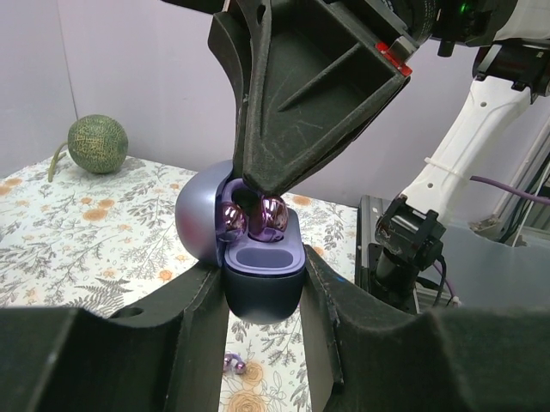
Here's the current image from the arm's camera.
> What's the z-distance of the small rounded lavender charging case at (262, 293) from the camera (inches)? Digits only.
4.1
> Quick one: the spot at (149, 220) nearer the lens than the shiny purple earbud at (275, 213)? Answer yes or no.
no
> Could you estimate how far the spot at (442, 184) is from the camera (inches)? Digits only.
17.4
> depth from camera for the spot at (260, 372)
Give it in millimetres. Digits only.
390
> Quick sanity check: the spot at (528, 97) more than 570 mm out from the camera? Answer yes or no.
no
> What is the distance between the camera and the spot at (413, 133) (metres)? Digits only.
0.698
